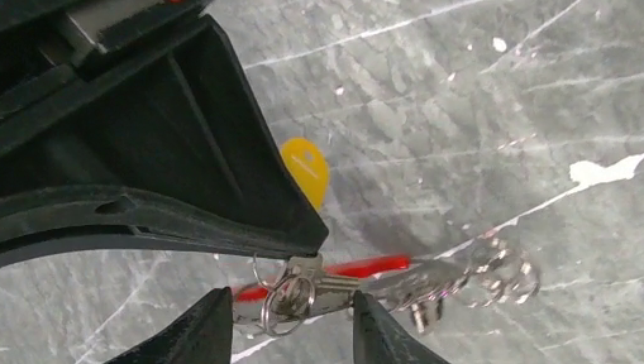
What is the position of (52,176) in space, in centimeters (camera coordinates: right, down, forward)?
(-5.9, -0.1, 11.8)

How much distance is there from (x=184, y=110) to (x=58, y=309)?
39.9 cm

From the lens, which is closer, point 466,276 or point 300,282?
point 300,282

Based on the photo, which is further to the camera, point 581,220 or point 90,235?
point 581,220

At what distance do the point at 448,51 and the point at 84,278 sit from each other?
34.4cm

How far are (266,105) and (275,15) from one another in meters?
0.057

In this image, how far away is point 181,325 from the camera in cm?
10.8

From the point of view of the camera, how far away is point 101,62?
0.125 meters

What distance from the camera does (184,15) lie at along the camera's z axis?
0.149 m

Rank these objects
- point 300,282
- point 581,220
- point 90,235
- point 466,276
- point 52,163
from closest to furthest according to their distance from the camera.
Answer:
point 52,163 → point 90,235 → point 300,282 → point 581,220 → point 466,276

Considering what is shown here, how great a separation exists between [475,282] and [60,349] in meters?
0.375

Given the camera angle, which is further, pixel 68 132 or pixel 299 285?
pixel 299 285

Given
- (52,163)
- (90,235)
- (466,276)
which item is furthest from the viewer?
(466,276)

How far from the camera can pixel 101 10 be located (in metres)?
0.126

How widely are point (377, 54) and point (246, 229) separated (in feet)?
0.640

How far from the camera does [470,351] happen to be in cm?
29.6

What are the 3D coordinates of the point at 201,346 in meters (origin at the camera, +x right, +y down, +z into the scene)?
(-0.023, 0.031, 0.100)

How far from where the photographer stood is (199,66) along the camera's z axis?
16.3 cm

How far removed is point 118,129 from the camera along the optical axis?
0.138m

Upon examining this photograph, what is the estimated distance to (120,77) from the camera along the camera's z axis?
0.432 feet

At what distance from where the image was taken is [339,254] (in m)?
0.336

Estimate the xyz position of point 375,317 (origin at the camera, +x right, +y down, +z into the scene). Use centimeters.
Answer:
(1.1, 2.9, 11.4)

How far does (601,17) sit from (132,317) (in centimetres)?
37.6
